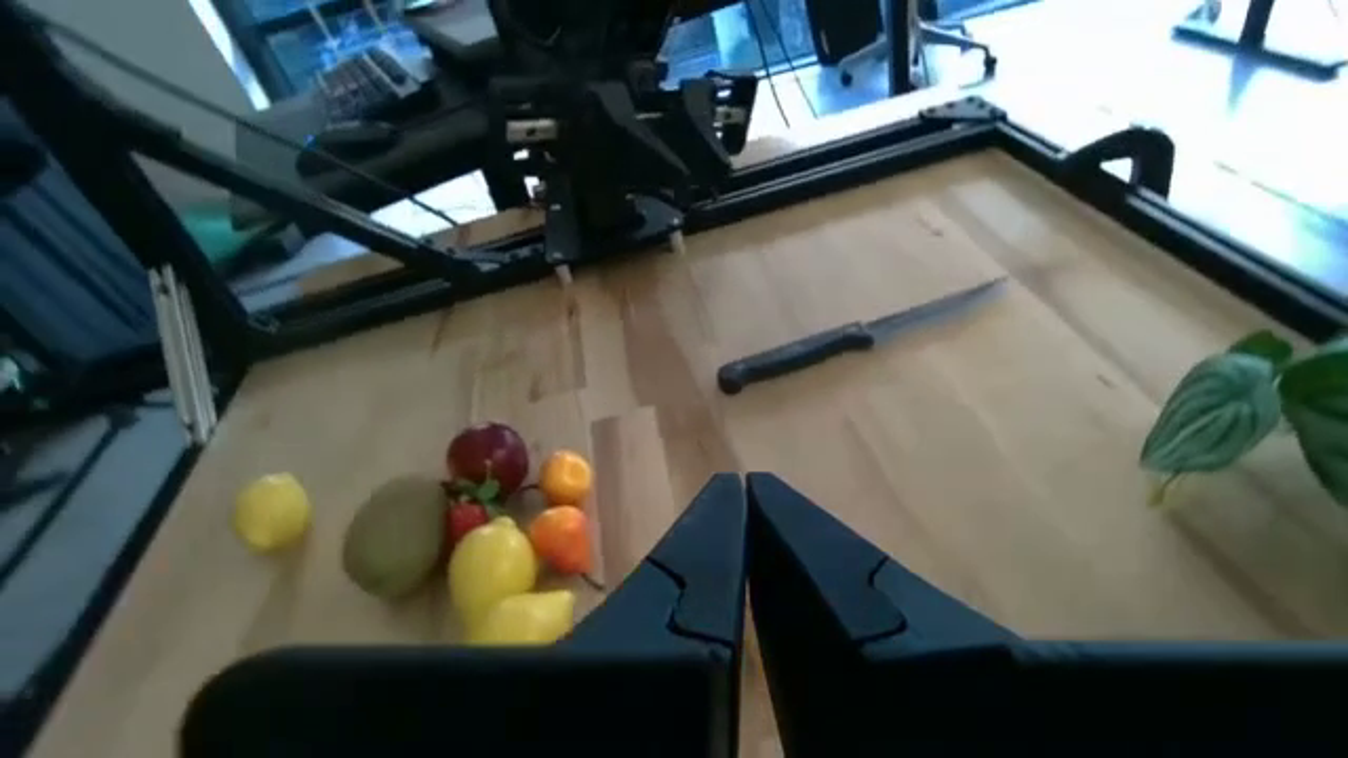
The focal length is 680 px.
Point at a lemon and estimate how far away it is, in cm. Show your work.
Position in the image: (274, 512)
Endpoints: (255, 480), (287, 544)
Apparent span = √((287 − 255)² + (544 − 480)²) = 72 px
True span ≈ 4.5 cm
Depth = focal length × true span ÷ apparent span = 680 × 4.5 ÷ 72 = 42.5 cm
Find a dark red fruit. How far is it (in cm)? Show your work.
Position in the image: (489, 453)
Endpoints: (451, 441), (527, 471)
Apparent span = √((527 − 451)² + (471 − 441)²) = 82 px
True span ≈ 4.8 cm
Depth = focal length × true span ÷ apparent span = 680 × 4.8 ÷ 82 = 39.8 cm
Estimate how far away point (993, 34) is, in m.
3.33
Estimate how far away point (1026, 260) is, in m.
0.49
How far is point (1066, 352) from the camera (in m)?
0.41
